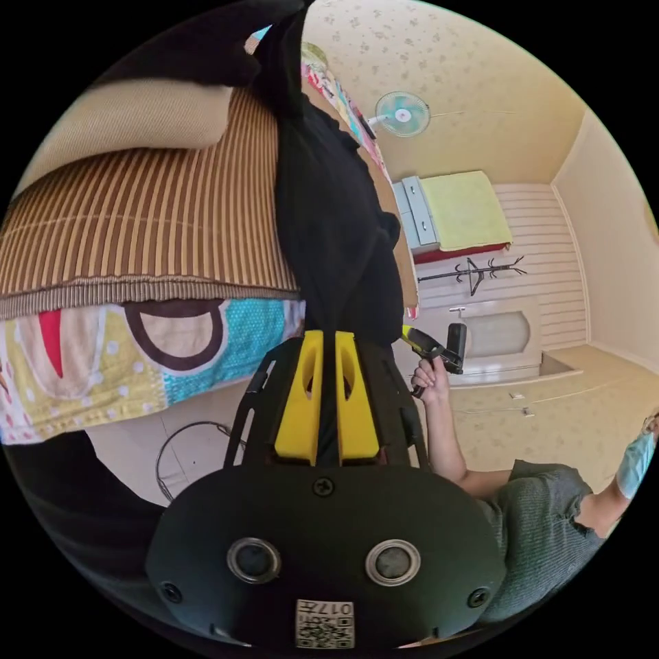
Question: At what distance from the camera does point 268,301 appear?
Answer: Seen from the camera, point 268,301 lies at a depth of 18.6 cm.

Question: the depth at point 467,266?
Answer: In camera coordinates, point 467,266 has a depth of 196.0 cm.

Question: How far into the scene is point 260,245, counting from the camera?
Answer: Looking through the camera, point 260,245 is about 18.0 cm away.

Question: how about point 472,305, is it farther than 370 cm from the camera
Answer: no

